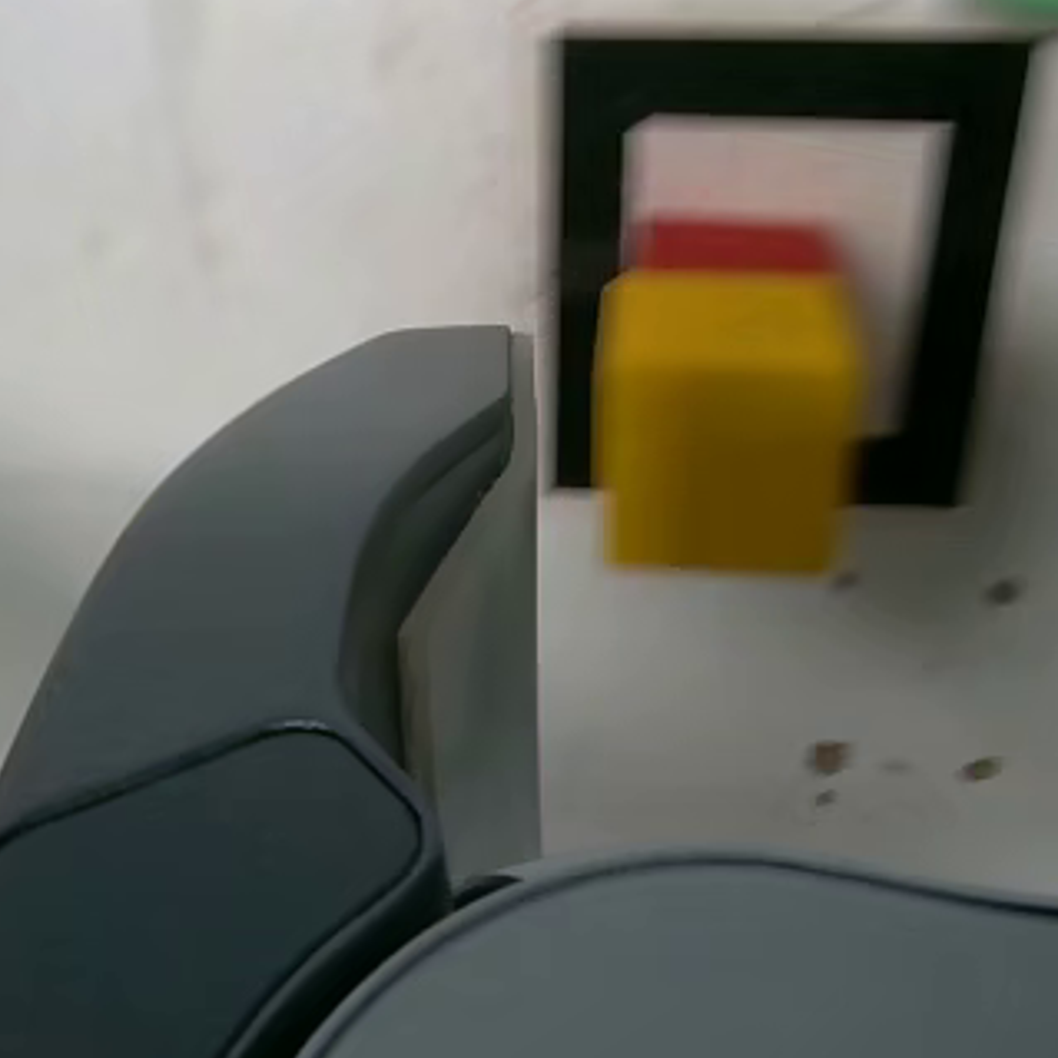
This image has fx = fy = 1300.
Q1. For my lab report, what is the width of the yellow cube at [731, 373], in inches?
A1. About 1.7 inches.

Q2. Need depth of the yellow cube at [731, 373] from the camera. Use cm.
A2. It's 21.2 centimetres away.

